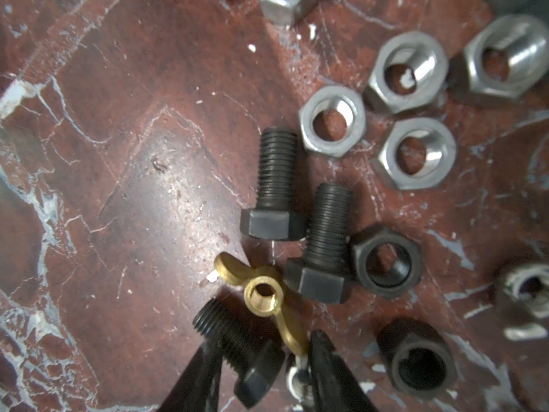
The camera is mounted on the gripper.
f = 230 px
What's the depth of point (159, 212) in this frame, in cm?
Maybe 11.3 centimetres.
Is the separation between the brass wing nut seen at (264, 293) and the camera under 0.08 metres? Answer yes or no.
no
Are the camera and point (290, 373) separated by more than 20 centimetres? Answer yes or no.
no
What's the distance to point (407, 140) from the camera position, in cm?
The camera is 9.7 centimetres from point (407, 140).
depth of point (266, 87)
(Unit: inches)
The camera is 4.0 inches from point (266, 87).
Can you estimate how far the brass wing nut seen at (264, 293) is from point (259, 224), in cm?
I get 4.0 centimetres.
